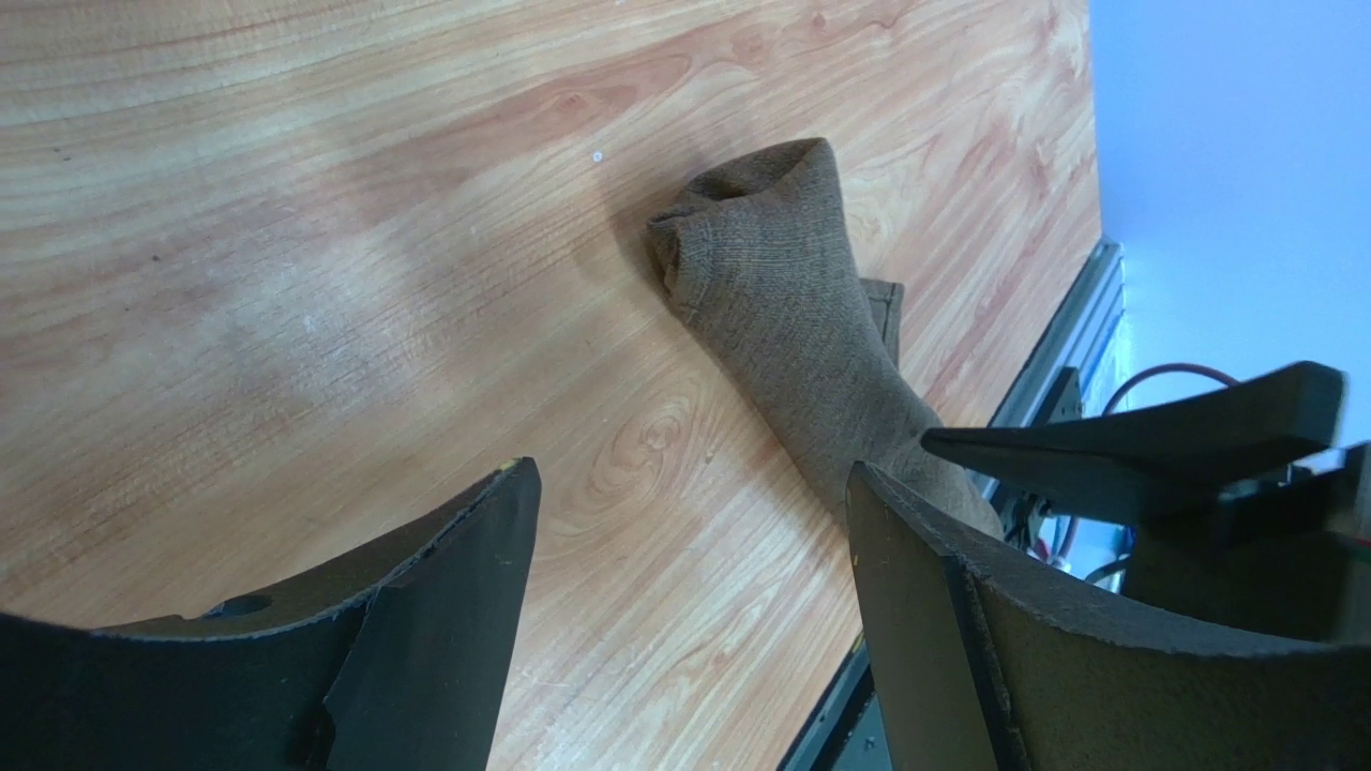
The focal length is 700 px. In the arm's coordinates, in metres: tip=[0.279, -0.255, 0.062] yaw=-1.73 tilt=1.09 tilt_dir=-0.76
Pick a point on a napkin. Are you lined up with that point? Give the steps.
Napkin: at (788, 305)
Where the gripper would land, going straight down: (537, 453)
Gap right in the picture ≈ 0.078 m
Gap up in the picture ≈ 0.043 m
Picture right, in the arm's axes = (cos(yaw), sin(yaw)) = (cos(-1.73), sin(-1.73)) = (-0.159, -0.987)
Picture up, in the arm's axes = (-sin(yaw), cos(yaw)) = (0.987, -0.159)
Move = gap right × picture right + gap up × picture up = 0.078 × (-0.159, -0.987) + 0.043 × (0.987, -0.159) = (0.030, -0.084) m
Target = tip + move = (0.279, -0.255) + (0.030, -0.084) = (0.309, -0.339) m
Length of the move = √(0.030² + (-0.084)²) = 0.089 m
Lined up (within 0.02 m)? 0.089 ≥ 0.02, so no
